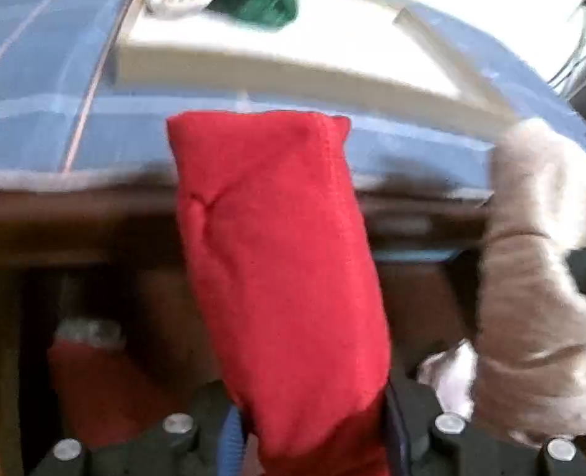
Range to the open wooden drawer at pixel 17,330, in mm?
142 millimeters

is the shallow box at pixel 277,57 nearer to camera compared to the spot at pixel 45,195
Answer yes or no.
no

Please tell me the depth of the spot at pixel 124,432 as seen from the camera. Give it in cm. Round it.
16 centimeters

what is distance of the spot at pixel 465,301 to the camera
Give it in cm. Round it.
33 centimeters

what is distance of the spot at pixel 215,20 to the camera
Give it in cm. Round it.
25 centimeters

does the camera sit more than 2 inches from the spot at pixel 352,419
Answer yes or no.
yes

